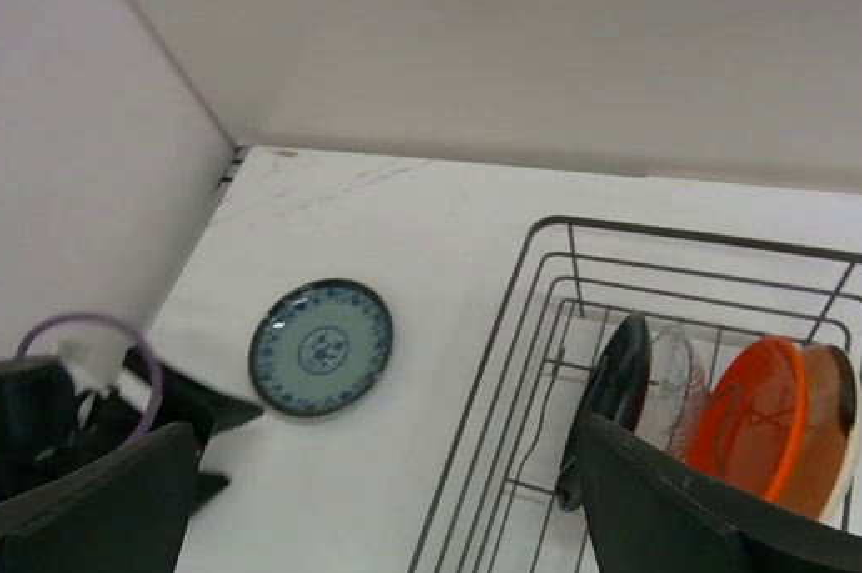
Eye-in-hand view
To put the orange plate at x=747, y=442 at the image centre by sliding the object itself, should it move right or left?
left
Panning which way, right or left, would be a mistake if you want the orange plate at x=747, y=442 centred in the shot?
left
